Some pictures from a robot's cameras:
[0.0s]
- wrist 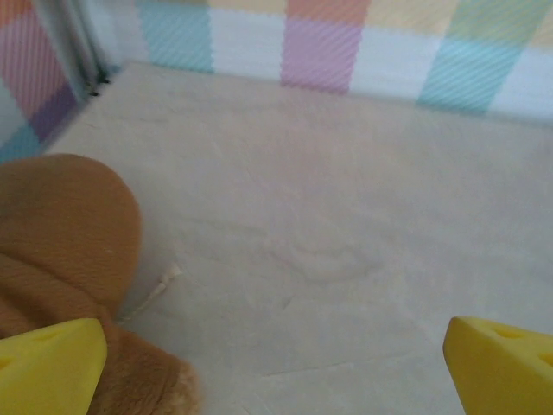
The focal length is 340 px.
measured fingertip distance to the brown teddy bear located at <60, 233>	13cm
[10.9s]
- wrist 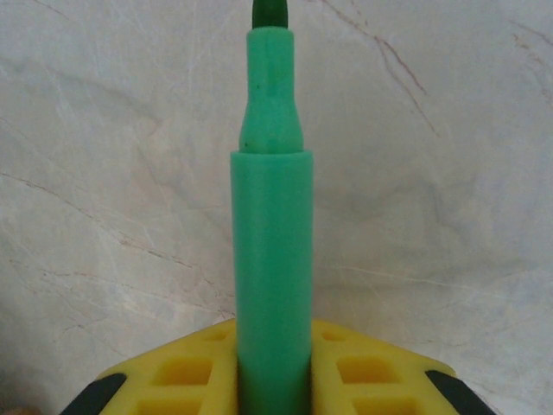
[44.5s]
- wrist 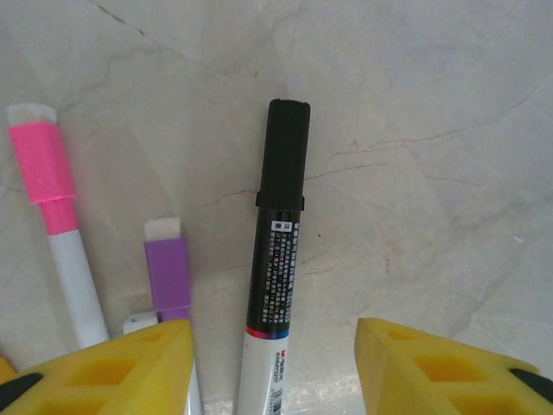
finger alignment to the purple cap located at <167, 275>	left 4cm; up 0cm
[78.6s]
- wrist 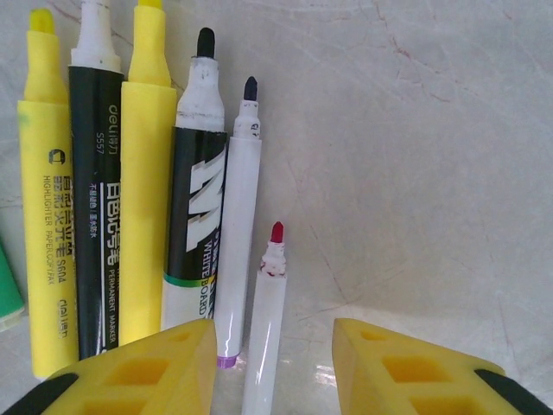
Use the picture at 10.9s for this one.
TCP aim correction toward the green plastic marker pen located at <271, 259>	left 0cm; up 4cm
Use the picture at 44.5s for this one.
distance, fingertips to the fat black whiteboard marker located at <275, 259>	3cm
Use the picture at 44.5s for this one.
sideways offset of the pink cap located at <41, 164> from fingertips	left 7cm
